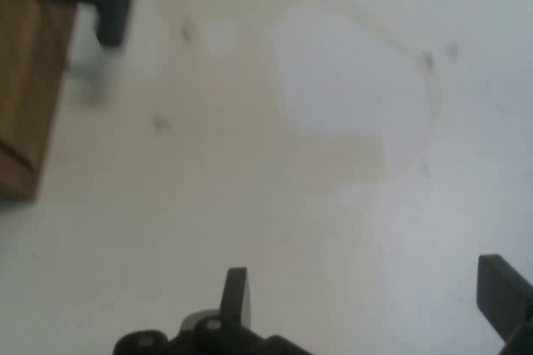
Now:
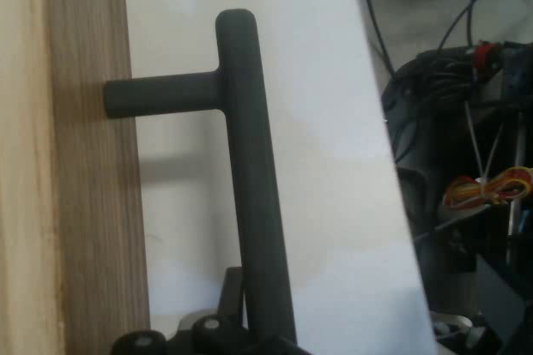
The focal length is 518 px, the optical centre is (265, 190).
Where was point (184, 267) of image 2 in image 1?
[458, 21]
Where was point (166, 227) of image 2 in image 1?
out of view
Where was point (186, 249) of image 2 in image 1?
[461, 13]
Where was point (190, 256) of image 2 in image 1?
[463, 17]
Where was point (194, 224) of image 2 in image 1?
[467, 1]
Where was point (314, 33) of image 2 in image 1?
out of view
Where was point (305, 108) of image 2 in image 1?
out of view
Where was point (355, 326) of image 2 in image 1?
out of view
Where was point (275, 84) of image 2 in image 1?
out of view
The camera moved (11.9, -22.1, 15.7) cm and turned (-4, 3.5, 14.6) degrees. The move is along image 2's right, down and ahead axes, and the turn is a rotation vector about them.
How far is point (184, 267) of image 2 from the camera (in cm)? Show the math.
Same point in image 1: (458, 21)
Lens distortion: small
Corrected for the turn = (458, 21) rotated by (4, -3.5, -14.6) degrees = (375, -56)
Parallax in y = -56 − 267 = -323 px
Pixels from centre = -56 − 190 = -246 px
Depth = (focal length × move down − pixels from centre × move ahead) / parallax = (518 × (-22.1) − (-246) × 15.7) / (-323) = (-11447.8 − (-3862.2)) / (-323) = -7585.6 / (-323) = 23.5 cm
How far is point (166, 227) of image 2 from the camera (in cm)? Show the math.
Same point in image 1: out of view, so can't triangulate
Estimated depth ≈ 24.2 cm
